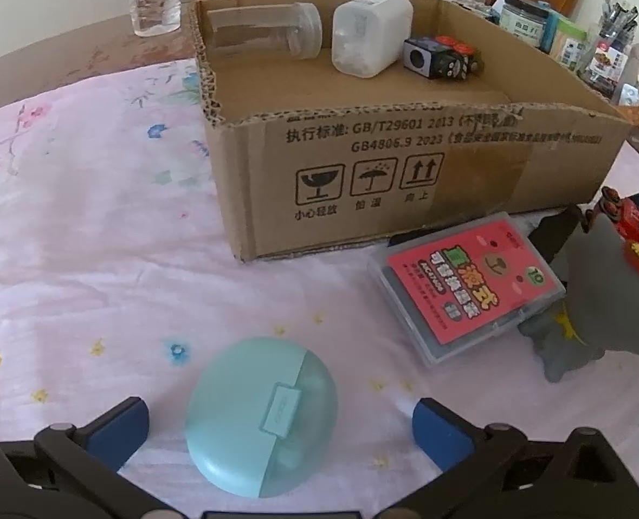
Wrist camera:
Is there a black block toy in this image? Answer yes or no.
Yes
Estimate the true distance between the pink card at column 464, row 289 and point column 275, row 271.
3.4in
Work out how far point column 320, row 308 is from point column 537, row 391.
4.2in
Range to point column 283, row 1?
11.9in
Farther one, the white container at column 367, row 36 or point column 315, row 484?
The white container at column 367, row 36
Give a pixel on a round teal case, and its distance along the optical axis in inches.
column 256, row 419, 4.7in
